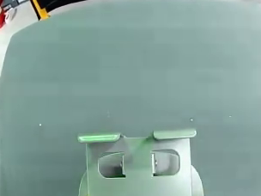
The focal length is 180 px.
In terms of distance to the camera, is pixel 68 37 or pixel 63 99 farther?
pixel 68 37

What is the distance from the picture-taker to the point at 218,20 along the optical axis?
0.334m

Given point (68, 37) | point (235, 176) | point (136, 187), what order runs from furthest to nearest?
point (68, 37), point (235, 176), point (136, 187)

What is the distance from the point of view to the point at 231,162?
0.691 ft

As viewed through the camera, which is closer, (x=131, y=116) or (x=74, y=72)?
(x=131, y=116)

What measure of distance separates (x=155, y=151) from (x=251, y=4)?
53.3 centimetres

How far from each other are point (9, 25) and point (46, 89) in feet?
6.069

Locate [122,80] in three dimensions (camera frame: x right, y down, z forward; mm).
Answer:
(-12, -26, 267)

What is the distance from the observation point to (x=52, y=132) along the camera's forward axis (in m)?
0.235

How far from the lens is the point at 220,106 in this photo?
24.7 centimetres

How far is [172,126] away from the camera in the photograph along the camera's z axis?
9.25 inches

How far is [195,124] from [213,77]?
0.294ft

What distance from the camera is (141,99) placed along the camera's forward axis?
9.97 inches

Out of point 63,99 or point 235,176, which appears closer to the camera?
point 235,176

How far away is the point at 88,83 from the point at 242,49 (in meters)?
0.292

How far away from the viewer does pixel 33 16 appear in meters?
1.495

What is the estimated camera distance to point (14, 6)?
1.606 metres

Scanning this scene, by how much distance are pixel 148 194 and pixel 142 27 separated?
11.42 inches

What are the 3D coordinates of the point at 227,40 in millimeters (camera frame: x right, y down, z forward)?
(183, -122, 308)

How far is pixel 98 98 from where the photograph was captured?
256 mm

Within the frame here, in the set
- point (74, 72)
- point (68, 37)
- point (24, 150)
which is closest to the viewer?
point (24, 150)

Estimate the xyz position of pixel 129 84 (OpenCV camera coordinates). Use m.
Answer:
(-0.002, -0.020, 0.264)

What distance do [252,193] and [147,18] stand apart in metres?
0.348
